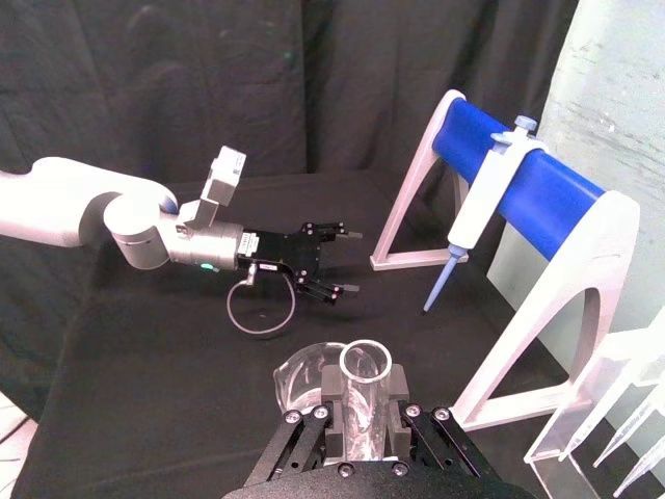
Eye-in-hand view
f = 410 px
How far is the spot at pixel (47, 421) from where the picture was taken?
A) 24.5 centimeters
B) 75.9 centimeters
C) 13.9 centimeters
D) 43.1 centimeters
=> D
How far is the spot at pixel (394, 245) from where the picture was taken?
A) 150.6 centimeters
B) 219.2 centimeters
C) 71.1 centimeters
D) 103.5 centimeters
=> C
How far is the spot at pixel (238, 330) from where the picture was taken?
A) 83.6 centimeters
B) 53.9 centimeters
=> B
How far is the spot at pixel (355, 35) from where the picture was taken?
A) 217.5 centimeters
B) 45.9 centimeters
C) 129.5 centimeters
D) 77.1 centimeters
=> D
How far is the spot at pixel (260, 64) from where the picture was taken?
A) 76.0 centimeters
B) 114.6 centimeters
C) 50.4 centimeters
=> A
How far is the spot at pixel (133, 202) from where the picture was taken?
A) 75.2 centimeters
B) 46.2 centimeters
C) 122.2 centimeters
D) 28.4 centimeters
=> B
